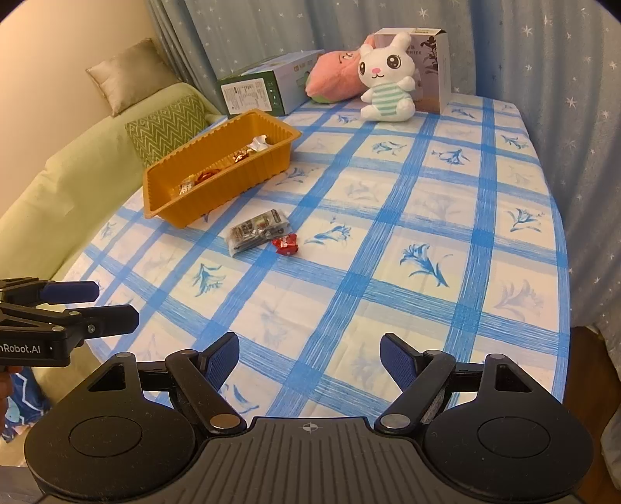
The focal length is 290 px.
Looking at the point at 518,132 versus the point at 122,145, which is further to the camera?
the point at 122,145

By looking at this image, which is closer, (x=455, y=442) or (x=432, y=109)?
(x=455, y=442)

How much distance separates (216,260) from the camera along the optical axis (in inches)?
14.83

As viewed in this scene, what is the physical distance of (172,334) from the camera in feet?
1.029

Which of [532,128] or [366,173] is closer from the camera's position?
[366,173]

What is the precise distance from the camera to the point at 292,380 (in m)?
0.250

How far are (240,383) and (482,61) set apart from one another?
866 mm

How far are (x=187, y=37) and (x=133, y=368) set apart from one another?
1.717m

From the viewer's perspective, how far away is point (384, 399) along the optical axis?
0.221 metres

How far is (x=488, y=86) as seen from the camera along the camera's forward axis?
0.550 meters

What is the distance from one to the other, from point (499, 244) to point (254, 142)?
457 millimetres

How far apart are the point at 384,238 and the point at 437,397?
0.281 metres

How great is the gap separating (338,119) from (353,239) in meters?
0.370

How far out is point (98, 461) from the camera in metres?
0.035

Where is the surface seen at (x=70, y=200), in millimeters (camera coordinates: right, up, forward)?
(-1203, 341, 1055)

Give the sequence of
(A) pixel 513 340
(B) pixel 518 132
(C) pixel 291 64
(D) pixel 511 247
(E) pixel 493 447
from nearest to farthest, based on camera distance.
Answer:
(E) pixel 493 447 < (A) pixel 513 340 < (D) pixel 511 247 < (B) pixel 518 132 < (C) pixel 291 64

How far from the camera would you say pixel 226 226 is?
417mm

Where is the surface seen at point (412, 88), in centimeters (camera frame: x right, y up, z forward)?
(19.2, 33.6, 44.5)

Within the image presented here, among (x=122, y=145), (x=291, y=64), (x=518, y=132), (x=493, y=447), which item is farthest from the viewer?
(x=122, y=145)

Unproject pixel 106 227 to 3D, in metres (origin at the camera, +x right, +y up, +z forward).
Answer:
(-0.454, 0.090, 0.526)

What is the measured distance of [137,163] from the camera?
4.091 ft

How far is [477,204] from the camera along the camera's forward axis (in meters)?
0.332

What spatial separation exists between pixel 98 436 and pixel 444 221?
36.9 centimetres
